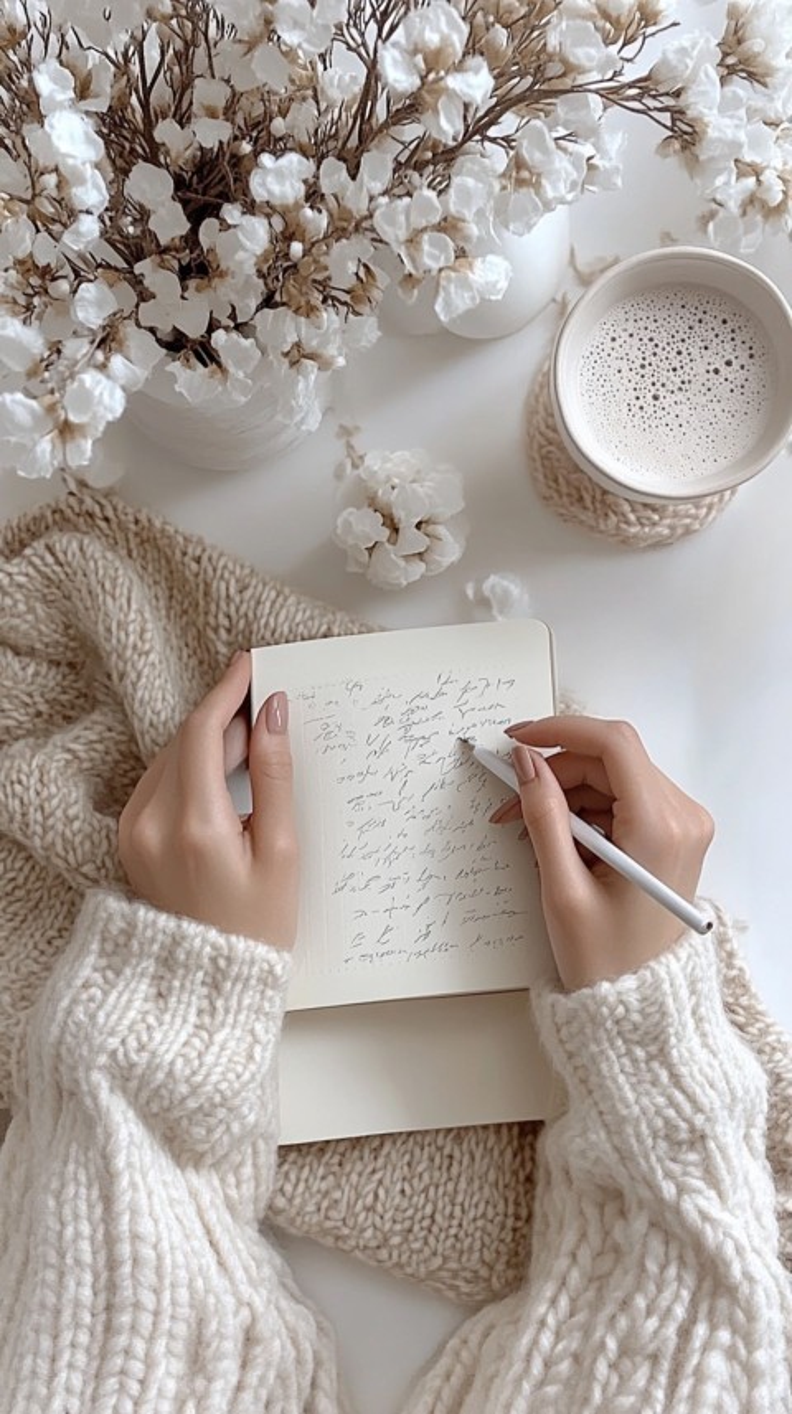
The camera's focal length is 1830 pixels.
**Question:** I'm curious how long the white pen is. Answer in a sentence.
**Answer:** The estimated length of the white pen is 12.6 centimeters.

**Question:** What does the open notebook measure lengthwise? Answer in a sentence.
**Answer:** The longest side of the open notebook is approximately 21.6 centimeters.

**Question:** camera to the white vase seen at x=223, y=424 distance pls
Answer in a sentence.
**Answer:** Along the camera's viewing axis, the white vase seen at x=223, y=424 is 78.1 centimeters out.

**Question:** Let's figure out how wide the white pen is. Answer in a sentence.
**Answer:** The true width of the white pen is 0.8 centimeters.

